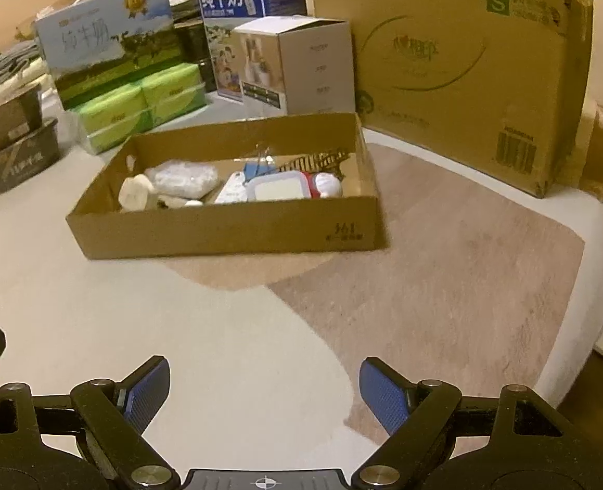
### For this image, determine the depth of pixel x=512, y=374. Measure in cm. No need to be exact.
Close to 27 centimeters.

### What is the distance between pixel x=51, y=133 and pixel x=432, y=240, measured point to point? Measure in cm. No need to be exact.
Around 72 centimeters, point to point.

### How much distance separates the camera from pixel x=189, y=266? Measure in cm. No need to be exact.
About 40 centimeters from the camera.

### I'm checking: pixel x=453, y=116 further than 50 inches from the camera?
No.

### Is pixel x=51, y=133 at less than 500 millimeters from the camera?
No.

